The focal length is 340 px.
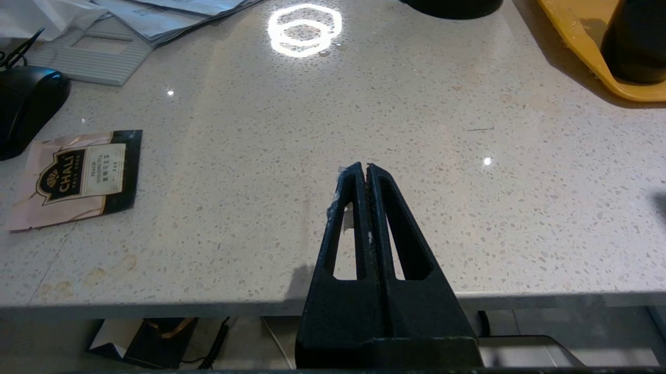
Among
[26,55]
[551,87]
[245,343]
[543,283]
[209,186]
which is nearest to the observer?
[543,283]

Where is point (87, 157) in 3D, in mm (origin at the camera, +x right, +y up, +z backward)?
(-235, 33, -319)

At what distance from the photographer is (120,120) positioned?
1.152 feet

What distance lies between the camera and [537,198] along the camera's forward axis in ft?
0.882

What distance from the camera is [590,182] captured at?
0.275m

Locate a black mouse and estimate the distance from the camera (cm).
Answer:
(26, 104), 33.0 cm

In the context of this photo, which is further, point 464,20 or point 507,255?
point 464,20

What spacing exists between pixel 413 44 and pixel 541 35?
0.517 feet

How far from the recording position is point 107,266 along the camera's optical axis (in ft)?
0.845

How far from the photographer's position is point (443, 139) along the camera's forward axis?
309 mm

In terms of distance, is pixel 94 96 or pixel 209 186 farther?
pixel 94 96

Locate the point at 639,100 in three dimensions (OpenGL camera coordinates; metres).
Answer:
(0.288, 0.086, -0.315)

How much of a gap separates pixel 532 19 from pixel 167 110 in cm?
45.7

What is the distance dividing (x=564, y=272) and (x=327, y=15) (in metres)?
0.405

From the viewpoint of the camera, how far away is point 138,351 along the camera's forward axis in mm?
854

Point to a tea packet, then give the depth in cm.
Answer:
(78, 177), 30.6 cm

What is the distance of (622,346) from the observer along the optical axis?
93.6 centimetres

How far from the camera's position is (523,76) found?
360 mm

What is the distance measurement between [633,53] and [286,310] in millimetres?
396
